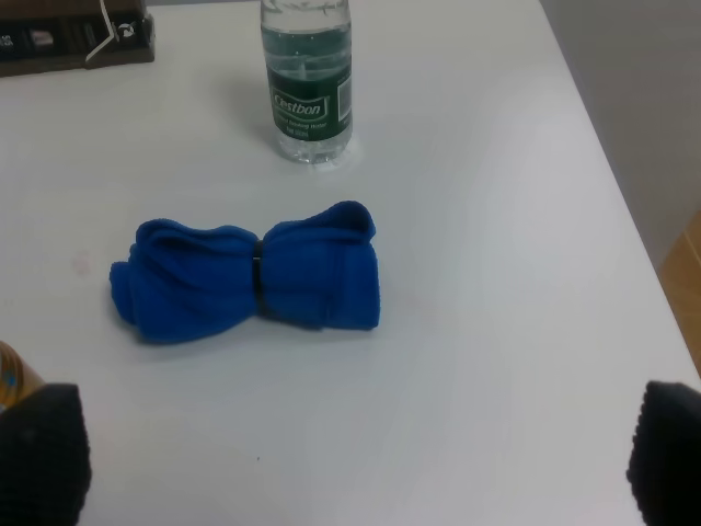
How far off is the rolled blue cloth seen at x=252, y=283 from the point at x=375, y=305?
7.6 cm
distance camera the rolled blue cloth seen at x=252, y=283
39.9 cm
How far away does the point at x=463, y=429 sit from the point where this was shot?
39.2 cm
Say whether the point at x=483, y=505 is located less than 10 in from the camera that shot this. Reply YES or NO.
NO
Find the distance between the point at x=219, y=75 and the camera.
58.3 cm
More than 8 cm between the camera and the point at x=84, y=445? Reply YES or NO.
YES
